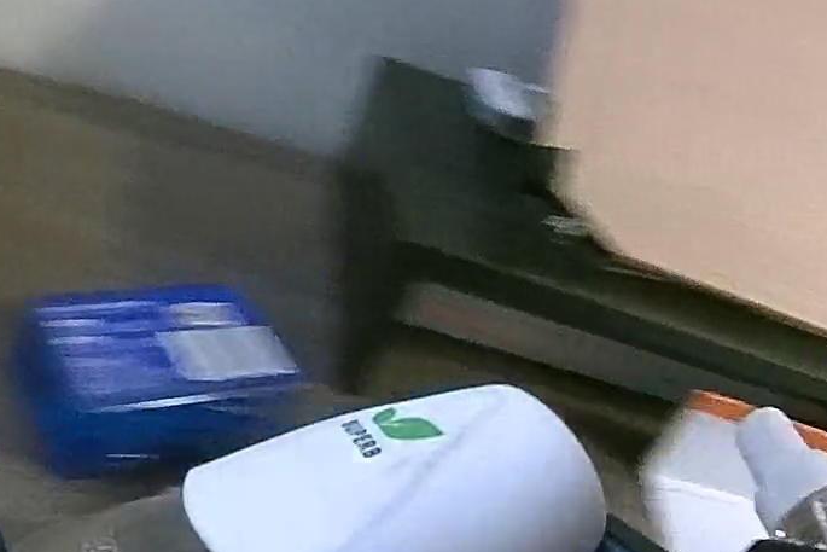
[request] So how far away from us is the blue box located at (137, 376) in this picture?
A. 59.7 cm
B. 28.7 cm
C. 13.8 cm
[reply] B
[request] Please estimate the real-world length of the blue box located at (137, 376), taking its longest visible dimension.
A. 61.1 cm
B. 9.5 cm
C. 32.8 cm
D. 17.6 cm
[reply] B
